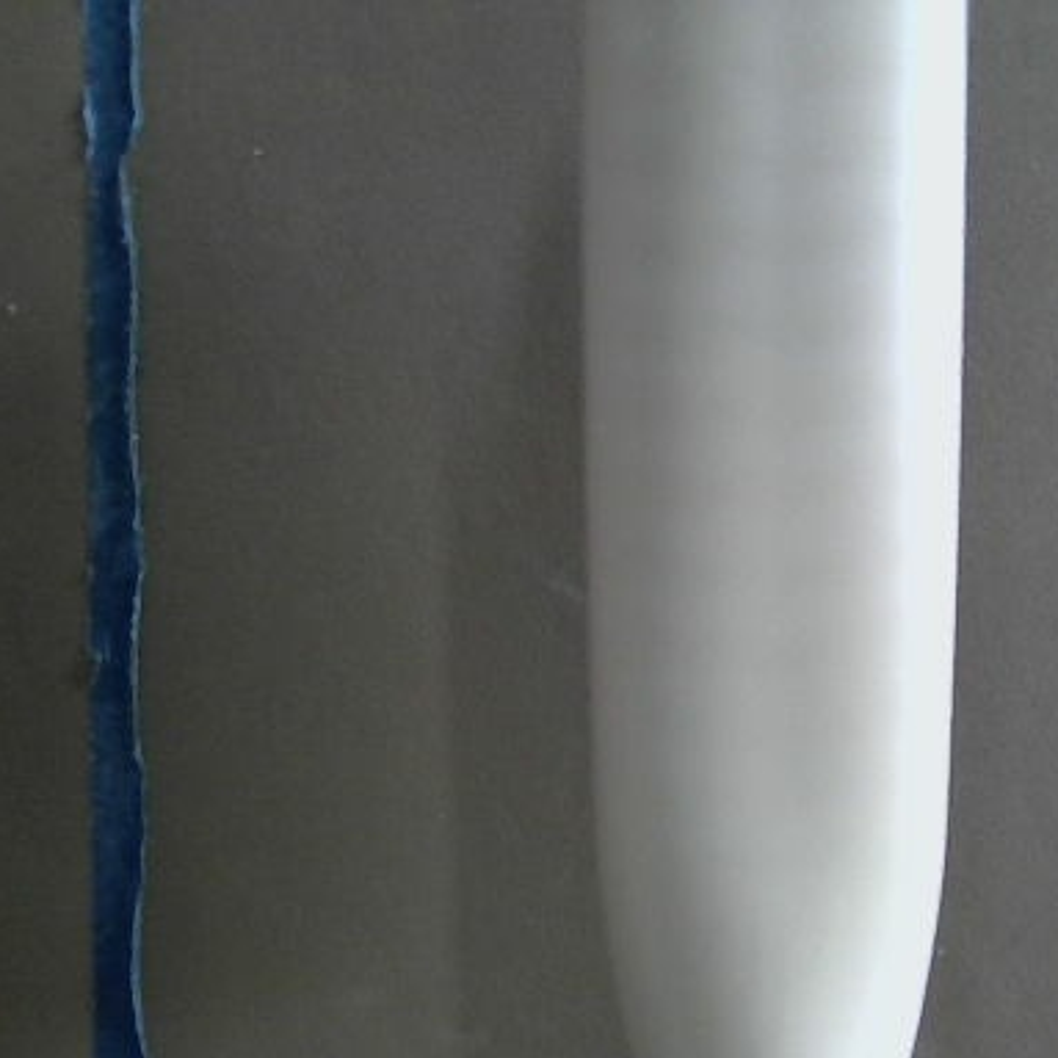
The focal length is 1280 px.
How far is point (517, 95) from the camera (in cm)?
21.7
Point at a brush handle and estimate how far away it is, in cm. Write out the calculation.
Position in the image: (772, 139)
Opposite edges: (592, 662), (948, 662)
Size in the image = 948 - 592 = 356 px
Actual size ≈ 3.4 cm
Distance = focal length × actual size / size in the image = 1280 × 3.4 / 356 = 12.2 cm
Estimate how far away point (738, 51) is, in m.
0.114
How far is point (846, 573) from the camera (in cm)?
11.8
